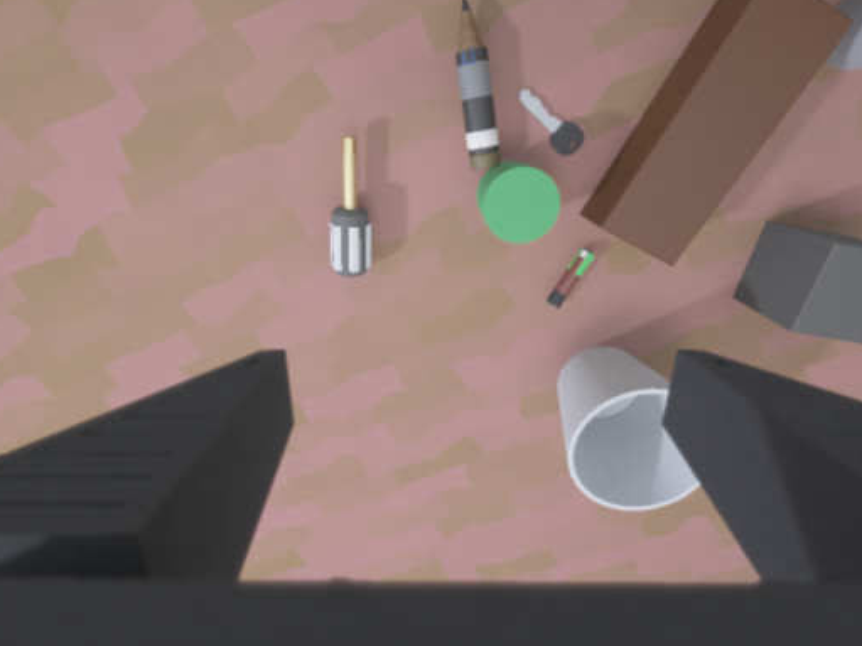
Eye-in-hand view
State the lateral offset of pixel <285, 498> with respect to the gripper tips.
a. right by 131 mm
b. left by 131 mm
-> b
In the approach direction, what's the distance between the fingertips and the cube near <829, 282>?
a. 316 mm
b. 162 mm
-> b
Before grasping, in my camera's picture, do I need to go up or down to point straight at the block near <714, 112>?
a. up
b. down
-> a
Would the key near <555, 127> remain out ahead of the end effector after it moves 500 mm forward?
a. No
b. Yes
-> a
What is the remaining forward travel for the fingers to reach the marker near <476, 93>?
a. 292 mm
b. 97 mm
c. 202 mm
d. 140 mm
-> c
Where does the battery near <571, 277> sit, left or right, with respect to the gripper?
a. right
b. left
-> a
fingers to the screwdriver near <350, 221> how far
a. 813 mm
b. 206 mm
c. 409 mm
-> b
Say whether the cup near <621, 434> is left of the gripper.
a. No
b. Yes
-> a
